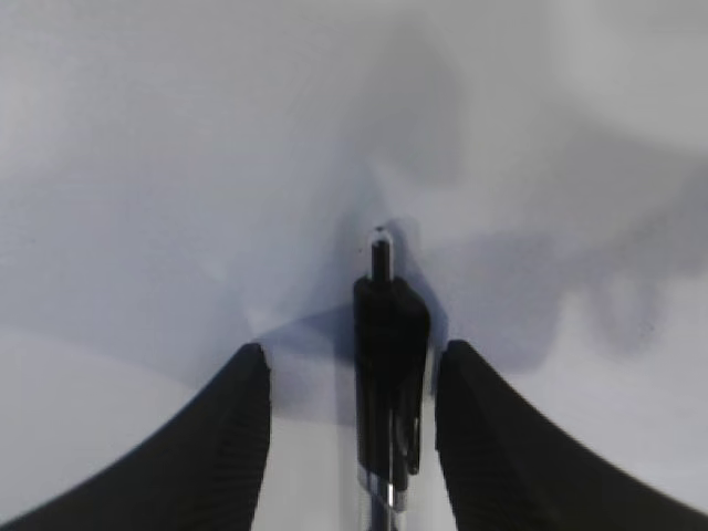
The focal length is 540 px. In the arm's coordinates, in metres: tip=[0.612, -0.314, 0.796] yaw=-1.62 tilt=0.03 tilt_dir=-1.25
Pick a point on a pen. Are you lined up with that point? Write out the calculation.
Pen: pixel (392, 318)
Going straight down, the gripper lands at: (351, 358)
Error right in the image: about 0.008 m
Error up in the image: about 0.014 m
Image right, in the arm's axes = (cos(yaw), sin(yaw)) = (cos(-1.62), sin(-1.62)) = (-0.049, -0.999)
Image up, in the arm's axes = (-sin(yaw), cos(yaw)) = (0.999, -0.049)
Move = error right * image right + error up * image up = 0.008 * (-0.049, -0.999) + 0.014 * (0.999, -0.049) = (0.014, -0.009) m
Target = tip + move = (0.612, -0.314) + (0.014, -0.009) = (0.626, -0.323) m
Length of the move = sqrt(0.014^2 + (-0.009)^2) = 0.017 m
Lined up (within 0.02 m)? 0.017 < 0.02, so yes
